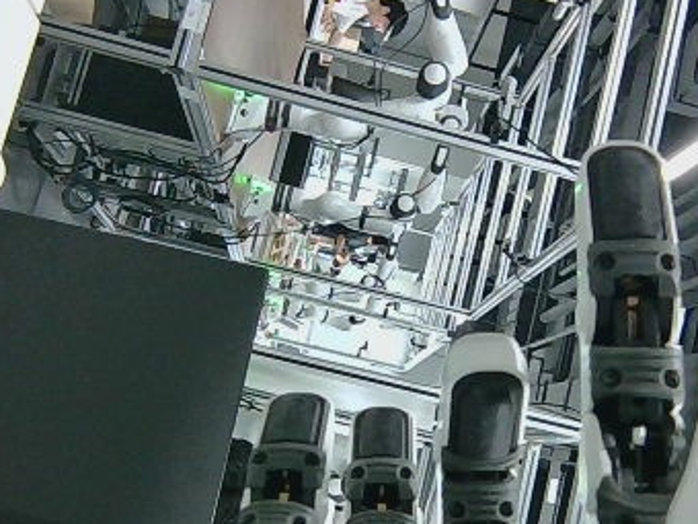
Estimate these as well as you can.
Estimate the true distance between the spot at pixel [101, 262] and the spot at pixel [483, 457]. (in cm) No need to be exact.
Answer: 54 cm
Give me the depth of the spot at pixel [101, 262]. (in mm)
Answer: 695 mm
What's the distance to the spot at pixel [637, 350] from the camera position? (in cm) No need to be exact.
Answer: 17 cm
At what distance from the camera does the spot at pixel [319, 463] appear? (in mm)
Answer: 193 mm
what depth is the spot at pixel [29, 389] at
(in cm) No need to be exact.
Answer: 68 cm
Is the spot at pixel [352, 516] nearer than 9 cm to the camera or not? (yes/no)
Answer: No
